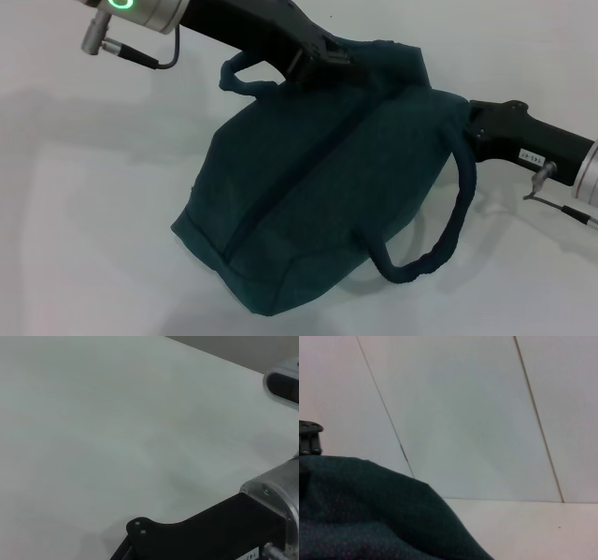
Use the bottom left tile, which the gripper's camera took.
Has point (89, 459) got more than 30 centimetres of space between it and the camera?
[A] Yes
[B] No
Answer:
A
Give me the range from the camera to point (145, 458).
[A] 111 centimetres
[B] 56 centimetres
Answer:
B
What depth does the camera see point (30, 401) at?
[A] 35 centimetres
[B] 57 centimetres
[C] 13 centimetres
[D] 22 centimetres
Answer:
B
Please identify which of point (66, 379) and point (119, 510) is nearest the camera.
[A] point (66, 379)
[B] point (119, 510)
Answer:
B
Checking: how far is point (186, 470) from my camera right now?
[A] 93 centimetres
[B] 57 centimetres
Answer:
B
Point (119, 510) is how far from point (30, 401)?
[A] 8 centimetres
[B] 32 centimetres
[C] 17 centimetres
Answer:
C
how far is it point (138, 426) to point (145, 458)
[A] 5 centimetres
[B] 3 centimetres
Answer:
A
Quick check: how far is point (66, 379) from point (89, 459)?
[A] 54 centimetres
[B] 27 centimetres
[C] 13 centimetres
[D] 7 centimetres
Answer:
C
